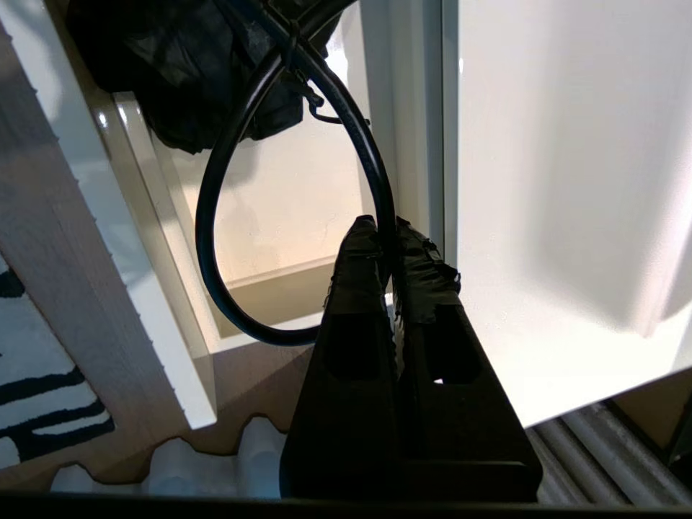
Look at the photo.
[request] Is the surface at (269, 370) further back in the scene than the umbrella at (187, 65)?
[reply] yes
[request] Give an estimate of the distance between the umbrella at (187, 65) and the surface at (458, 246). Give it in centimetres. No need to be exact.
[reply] approximately 19 centimetres
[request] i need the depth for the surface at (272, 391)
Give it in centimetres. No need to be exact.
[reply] approximately 91 centimetres
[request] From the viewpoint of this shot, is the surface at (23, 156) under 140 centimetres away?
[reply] yes
